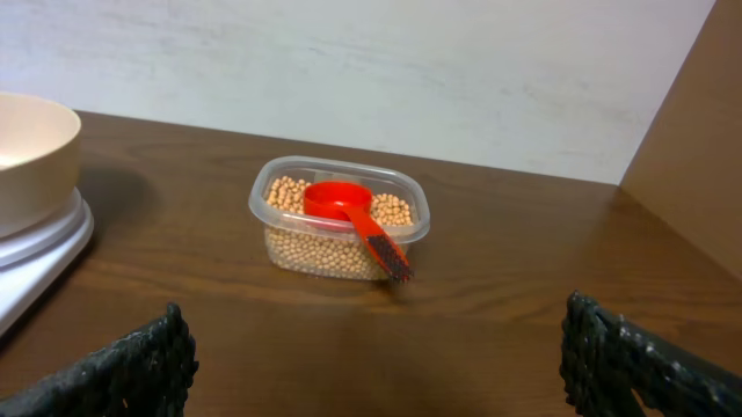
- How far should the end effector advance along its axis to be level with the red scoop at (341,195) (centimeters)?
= 26.0
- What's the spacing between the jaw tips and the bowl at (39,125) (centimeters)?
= 38.3
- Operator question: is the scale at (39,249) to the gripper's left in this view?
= Yes.
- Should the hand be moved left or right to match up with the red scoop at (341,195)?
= left
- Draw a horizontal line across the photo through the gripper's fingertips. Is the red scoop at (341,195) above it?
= Yes.
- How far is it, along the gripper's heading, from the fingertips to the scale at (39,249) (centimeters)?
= 16.6
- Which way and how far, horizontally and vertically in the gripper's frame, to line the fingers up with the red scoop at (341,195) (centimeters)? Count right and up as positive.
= [-2.7, -6.8]
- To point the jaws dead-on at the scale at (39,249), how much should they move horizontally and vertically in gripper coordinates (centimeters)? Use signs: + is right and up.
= [-24.6, -7.4]
